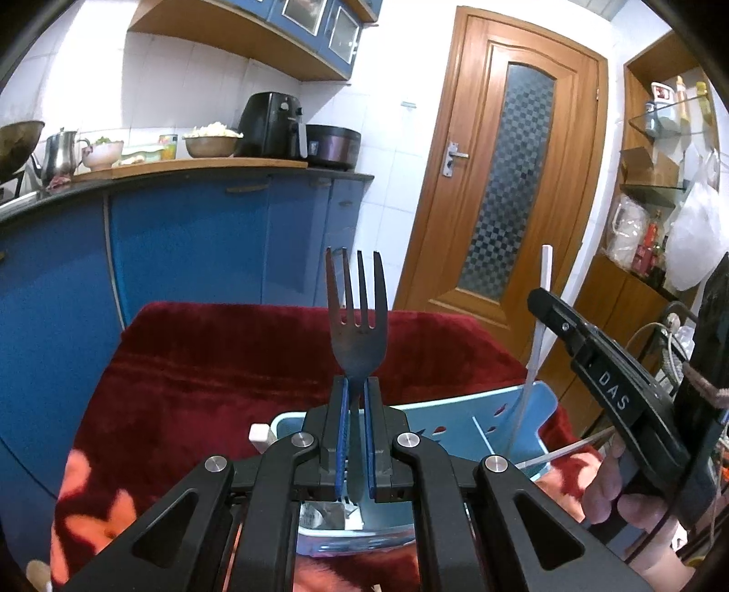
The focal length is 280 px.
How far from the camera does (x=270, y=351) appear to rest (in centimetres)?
32.2

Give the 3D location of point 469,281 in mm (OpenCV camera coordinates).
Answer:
(582, -157, 1389)

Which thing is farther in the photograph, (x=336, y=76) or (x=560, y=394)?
(x=336, y=76)

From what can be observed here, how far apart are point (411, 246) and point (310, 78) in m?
1.103

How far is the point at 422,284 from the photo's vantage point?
1.475 m

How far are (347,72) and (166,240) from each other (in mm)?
1296

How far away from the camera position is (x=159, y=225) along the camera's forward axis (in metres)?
0.421

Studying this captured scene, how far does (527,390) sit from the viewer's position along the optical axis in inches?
6.80

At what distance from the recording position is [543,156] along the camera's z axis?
0.981 metres

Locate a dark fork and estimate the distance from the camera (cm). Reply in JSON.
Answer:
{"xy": [358, 328], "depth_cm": 13.1}

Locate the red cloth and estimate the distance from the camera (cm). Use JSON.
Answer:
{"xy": [205, 364], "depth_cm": 27.5}

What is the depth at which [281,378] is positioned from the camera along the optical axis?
0.287 meters

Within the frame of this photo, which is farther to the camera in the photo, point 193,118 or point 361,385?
point 193,118

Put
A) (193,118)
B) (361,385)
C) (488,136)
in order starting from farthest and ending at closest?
1. (488,136)
2. (193,118)
3. (361,385)

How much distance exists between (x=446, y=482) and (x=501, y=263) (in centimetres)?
144.8

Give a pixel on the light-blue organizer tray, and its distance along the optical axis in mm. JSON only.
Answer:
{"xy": [506, 410], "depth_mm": 184}

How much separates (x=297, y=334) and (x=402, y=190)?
3.878ft

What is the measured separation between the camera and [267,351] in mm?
321

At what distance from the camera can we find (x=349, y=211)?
1290 mm

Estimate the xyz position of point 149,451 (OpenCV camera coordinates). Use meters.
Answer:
(-0.178, 0.119, 0.168)
